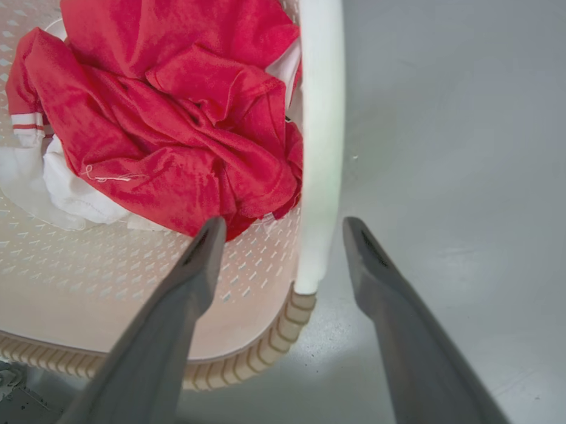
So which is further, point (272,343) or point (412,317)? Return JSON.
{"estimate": "point (272,343)"}

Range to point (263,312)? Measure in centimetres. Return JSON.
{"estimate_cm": 16}

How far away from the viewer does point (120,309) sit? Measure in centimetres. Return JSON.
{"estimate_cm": 19}

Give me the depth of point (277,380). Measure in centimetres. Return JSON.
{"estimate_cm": 34}

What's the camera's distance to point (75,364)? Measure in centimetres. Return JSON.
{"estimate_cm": 15}

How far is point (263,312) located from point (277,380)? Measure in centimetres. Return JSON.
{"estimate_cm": 23}

